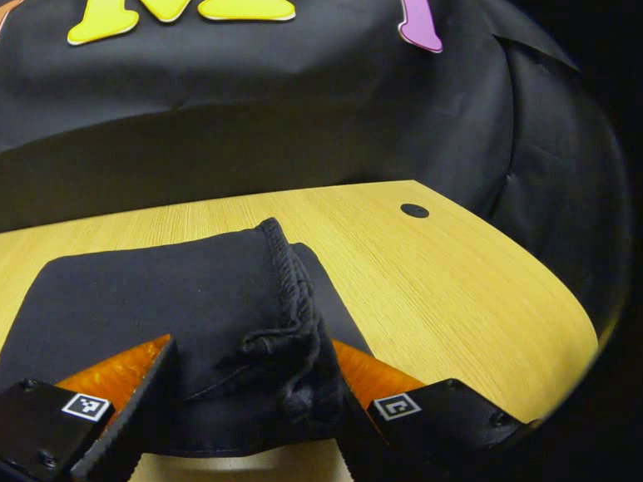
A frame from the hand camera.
Of point (420, 149) and point (340, 238), which one is farther from the camera? Return JSON. Answer: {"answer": "point (420, 149)"}
closer one? point (101, 377) / point (200, 61)
Return JSON. Answer: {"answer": "point (101, 377)"}
Give me the range from the camera to point (373, 55). Give it in centimetres. Return JSON. Answer: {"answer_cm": 35.3}
Depth reading at point (413, 94)? Give it in centimetres. Return JSON. Answer: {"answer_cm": 43.6}
Estimate how far from the lens point (303, 114) is. Give it in centimetres. Return JSON. Answer: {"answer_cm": 37.2}
what's the real distance point (101, 377) to point (413, 94)
Give it in centimetres. Return JSON. Answer: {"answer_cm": 61.1}
So how far is point (200, 61) from point (303, 114)? Give it in centimetres. Return JSON. Answer: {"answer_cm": 17.9}
